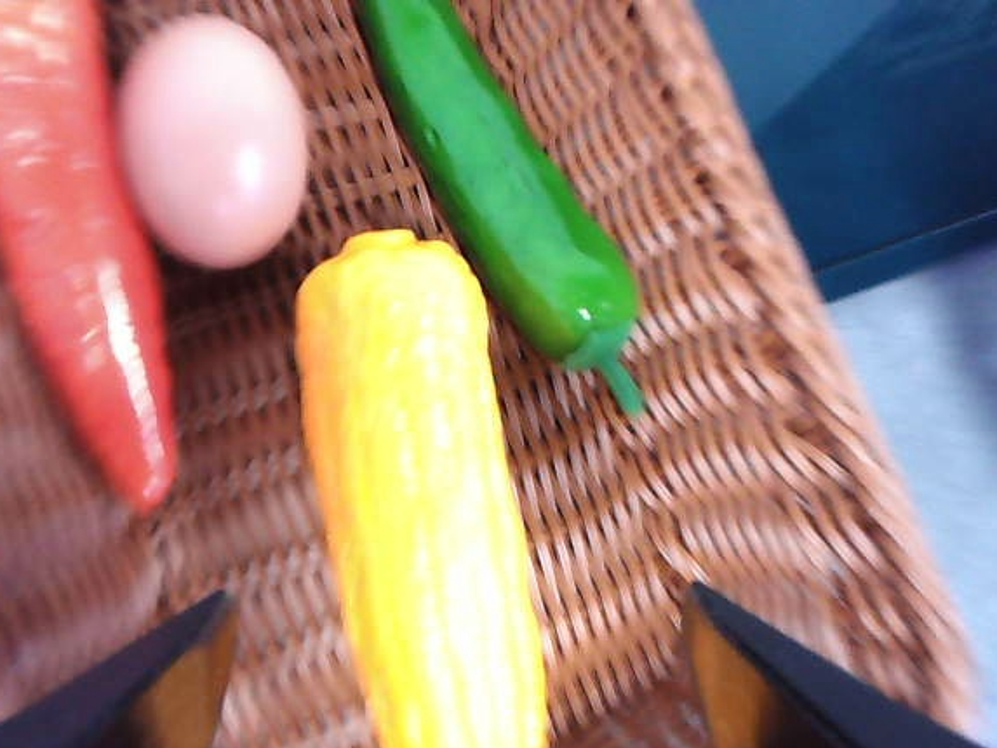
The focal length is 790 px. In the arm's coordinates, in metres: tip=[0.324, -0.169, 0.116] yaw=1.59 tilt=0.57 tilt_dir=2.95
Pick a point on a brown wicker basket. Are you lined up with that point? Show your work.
Brown wicker basket: at (752, 486)
Where the gripper would land: (440, 601)
Error right in the picture ~ 0.080 m
Error up in the picture ~ 0.026 m
Picture right, in the arm's axes = (cos(yaw), sin(yaw)) = (cos(1.59), sin(1.59)) = (-0.019, 1.000)
Picture up, in the arm's axes = (-sin(yaw), cos(yaw)) = (-1.000, -0.019)
Move = error right * picture right + error up * picture up = 0.080 * (-0.019, 1.000) + 0.026 * (-1.000, -0.019) = (-0.028, 0.080) m
Goal = tip + move = (0.324, -0.169) + (-0.028, 0.080) = (0.296, -0.089) m
Distance to move = sqrt((-0.028)**2 + 0.080**2) = 0.085 m
Lined up (within 0.02 m)? 0.085 >= 0.02, so no
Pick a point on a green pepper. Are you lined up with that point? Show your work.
Green pepper: at (543, 256)
Where the gripper would land: (440, 601)
Error right in the picture ~ 0.026 m
Error up in the picture ~ 0.081 m
Picture right, in the arm's axes = (cos(yaw), sin(yaw)) = (cos(1.59), sin(1.59)) = (-0.019, 1.000)
Picture up, in the arm's axes = (-sin(yaw), cos(yaw)) = (-1.000, -0.019)
Move = error right * picture right + error up * picture up = 0.026 * (-0.019, 1.000) + 0.081 * (-1.000, -0.019) = (-0.081, 0.024) m
Goal = tip + move = (0.324, -0.169) + (-0.081, 0.024) = (0.243, -0.145) m
Distance to move = sqrt((-0.081)**2 + 0.024**2) = 0.084 m
Lined up (within 0.02 m)? 0.084 >= 0.02, so no
